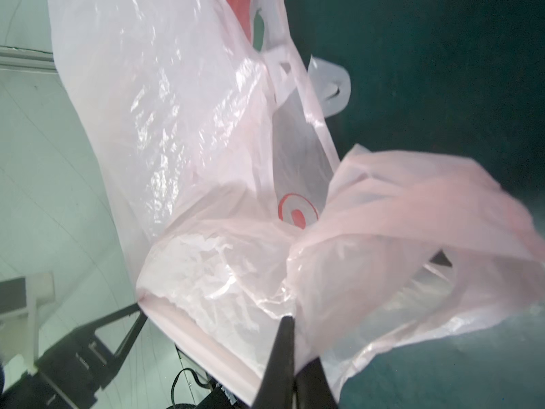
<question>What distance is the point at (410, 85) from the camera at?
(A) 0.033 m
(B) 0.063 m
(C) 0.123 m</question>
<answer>(C) 0.123 m</answer>
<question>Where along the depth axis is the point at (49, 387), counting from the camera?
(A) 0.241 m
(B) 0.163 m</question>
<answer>(A) 0.241 m</answer>
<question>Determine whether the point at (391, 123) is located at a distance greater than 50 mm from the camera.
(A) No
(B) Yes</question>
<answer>(B) Yes</answer>
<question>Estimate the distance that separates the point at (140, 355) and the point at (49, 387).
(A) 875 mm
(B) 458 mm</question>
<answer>(B) 458 mm</answer>
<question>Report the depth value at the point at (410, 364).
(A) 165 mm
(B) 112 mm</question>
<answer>(A) 165 mm</answer>
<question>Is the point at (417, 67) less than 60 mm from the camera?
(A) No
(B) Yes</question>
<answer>(A) No</answer>
